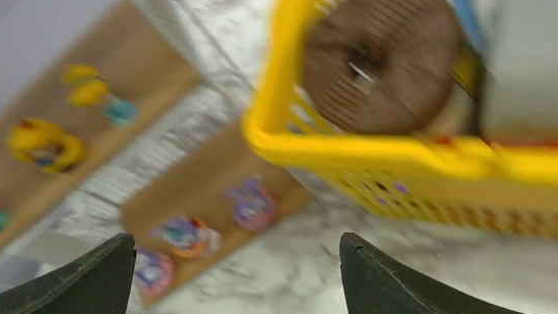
Tell me how far the end effector's fingertips are from the yellow basket at pixel (539, 204). Answer: Around 23.6 cm to the yellow basket at pixel (539, 204).
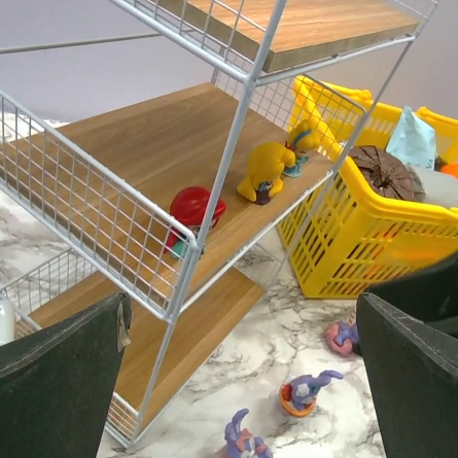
Tell me how far the end effector's fingertips are from the yellow basket at pixel (364, 239). Answer: Around 42.5 cm to the yellow basket at pixel (364, 239).
